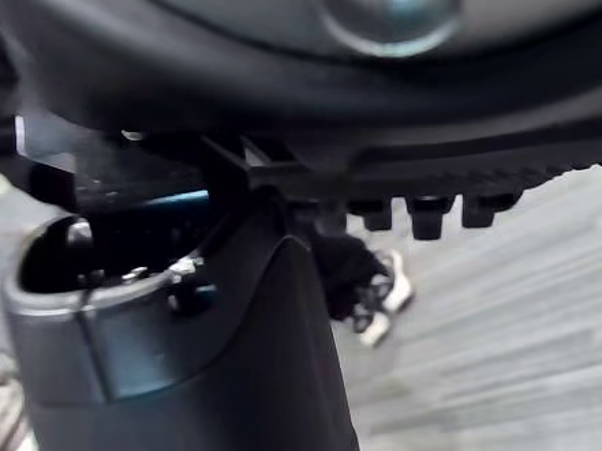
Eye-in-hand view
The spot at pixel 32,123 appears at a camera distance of 75 millimeters.
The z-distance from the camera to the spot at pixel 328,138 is 61 millimeters.
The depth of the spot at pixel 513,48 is 51 millimeters.
